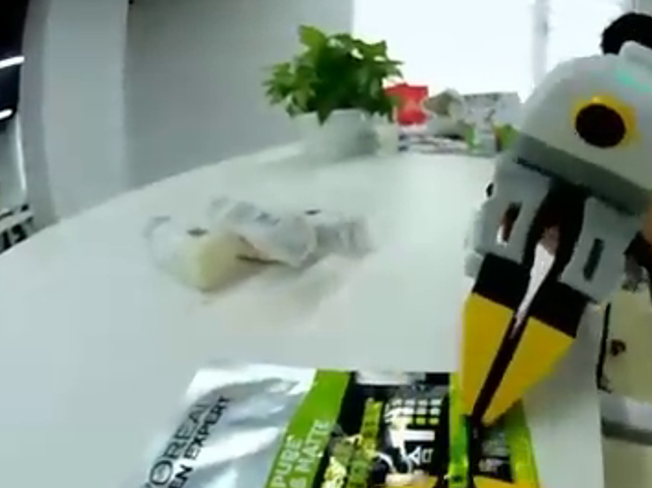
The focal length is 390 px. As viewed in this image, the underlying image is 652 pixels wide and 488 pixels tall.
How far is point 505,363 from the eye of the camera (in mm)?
144

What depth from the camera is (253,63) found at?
8.625 ft

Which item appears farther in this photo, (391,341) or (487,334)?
(391,341)

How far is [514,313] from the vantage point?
0.151m

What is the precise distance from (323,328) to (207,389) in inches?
3.08

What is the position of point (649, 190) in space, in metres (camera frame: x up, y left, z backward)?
(0.033, -0.151, -0.140)

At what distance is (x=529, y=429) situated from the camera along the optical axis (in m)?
0.128

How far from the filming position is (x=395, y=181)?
0.634 m

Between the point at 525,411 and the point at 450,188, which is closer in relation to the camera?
the point at 525,411

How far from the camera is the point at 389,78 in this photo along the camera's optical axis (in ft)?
3.299

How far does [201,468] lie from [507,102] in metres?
1.127

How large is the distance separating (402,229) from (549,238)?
0.186m

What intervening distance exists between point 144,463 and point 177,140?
3356 mm

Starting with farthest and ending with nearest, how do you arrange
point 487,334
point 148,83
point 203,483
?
point 148,83 → point 487,334 → point 203,483

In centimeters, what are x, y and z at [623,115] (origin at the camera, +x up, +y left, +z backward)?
(6.3, -12.1, -12.7)

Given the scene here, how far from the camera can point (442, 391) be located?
0.160 meters

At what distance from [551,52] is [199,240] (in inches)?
91.38

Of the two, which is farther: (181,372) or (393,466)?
(181,372)

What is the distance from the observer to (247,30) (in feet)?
8.462

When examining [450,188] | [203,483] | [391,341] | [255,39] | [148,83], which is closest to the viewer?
[203,483]

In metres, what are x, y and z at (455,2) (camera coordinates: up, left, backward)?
(1.529, -0.656, -2.006)

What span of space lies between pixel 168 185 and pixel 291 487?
1.014 m

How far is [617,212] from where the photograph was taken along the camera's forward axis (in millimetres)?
161
